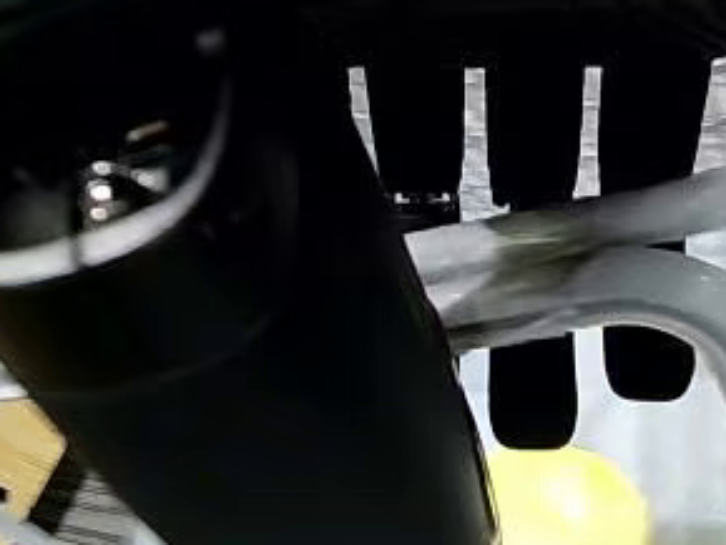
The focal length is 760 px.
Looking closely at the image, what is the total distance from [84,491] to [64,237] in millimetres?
775

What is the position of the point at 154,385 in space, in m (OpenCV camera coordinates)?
(-0.015, 0.008, 0.056)

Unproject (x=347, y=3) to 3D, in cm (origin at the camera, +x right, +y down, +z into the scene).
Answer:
(-0.1, -2.0, 5.7)

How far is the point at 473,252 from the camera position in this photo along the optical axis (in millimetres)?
94

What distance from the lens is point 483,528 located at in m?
0.084

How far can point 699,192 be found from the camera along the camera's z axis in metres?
0.094

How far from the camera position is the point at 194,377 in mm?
56

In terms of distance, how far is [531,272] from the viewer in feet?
0.296

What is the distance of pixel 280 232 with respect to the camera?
5.4 cm

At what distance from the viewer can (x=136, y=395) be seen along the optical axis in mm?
57

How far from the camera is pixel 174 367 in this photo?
55 mm

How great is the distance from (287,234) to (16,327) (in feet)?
0.062

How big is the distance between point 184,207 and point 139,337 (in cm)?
1.0

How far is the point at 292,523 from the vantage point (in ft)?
0.233

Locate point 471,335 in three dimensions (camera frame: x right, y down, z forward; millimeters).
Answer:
(13, 8, 92)
